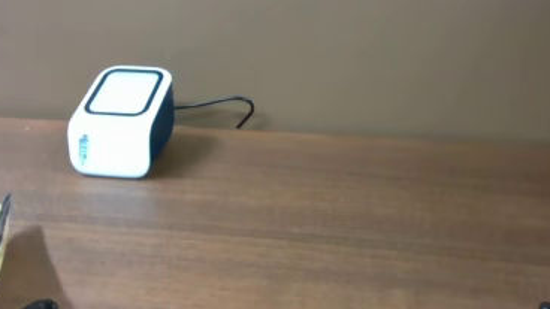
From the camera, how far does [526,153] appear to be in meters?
0.581

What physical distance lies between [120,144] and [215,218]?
0.441 feet

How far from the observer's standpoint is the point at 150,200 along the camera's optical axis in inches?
19.14

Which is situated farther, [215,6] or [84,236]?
[215,6]

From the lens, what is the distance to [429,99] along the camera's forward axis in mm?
599

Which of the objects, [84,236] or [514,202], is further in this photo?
[514,202]

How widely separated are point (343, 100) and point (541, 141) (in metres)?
0.261

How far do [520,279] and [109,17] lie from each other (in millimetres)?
534

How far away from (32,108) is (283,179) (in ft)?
1.274

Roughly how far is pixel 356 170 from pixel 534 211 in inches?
7.27

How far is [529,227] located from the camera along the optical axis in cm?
44.2

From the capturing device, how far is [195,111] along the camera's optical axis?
2.128 ft

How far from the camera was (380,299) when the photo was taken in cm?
36.2

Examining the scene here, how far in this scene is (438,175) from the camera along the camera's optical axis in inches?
21.01

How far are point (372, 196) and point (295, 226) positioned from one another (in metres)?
0.098

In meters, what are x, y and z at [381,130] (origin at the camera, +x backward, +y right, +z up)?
(-0.627, 0.140, 0.031)

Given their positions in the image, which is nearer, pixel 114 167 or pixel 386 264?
pixel 386 264

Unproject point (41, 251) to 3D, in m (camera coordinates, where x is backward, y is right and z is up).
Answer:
(-0.414, -0.195, -0.081)

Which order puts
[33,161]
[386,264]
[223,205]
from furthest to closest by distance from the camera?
[33,161]
[223,205]
[386,264]

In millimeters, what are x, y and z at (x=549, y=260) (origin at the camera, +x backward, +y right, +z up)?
(-400, 232, -90)

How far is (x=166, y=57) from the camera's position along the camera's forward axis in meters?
0.620

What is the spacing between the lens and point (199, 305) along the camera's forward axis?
357 mm

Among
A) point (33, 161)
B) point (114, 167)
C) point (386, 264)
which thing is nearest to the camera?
point (386, 264)
